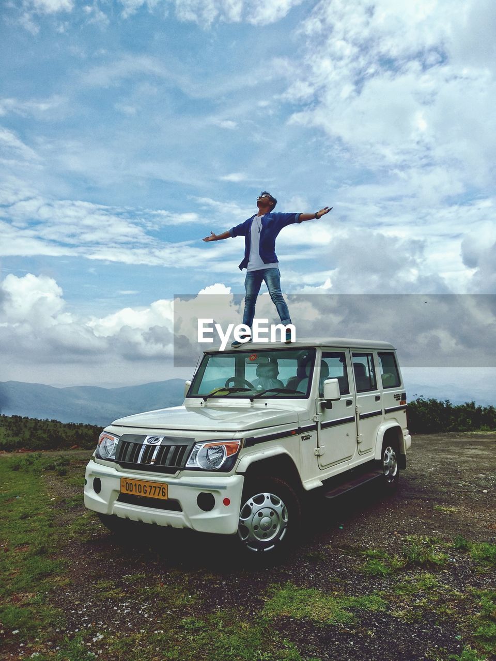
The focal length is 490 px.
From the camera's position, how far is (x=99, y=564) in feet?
15.0

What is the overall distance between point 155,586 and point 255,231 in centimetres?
584

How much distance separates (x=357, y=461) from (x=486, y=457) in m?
5.55

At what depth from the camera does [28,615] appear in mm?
3645

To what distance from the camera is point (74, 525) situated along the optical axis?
5.82 meters

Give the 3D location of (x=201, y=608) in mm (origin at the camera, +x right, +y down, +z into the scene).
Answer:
(-352, 2096, 3674)

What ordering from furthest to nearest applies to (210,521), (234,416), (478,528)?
(478,528) > (234,416) > (210,521)

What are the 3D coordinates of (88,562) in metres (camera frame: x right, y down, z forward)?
(-1.53, 2.21, 4.66)

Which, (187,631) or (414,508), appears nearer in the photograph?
(187,631)

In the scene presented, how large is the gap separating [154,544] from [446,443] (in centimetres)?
965

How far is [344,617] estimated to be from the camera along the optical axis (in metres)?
3.56

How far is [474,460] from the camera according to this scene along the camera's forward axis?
1002 centimetres

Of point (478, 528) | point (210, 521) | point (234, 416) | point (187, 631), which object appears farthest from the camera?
point (478, 528)

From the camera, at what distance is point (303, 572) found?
4320 millimetres

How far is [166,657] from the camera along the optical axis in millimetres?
3100

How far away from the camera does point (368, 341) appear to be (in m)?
7.12

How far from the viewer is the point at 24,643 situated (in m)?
3.29

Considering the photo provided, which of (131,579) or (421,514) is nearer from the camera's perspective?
(131,579)

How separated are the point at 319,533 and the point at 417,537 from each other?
3.48ft

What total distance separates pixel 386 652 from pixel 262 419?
201cm

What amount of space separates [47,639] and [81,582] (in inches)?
34.1

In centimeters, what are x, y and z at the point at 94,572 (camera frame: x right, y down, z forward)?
(-138, 218, 439)

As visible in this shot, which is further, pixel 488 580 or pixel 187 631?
pixel 488 580
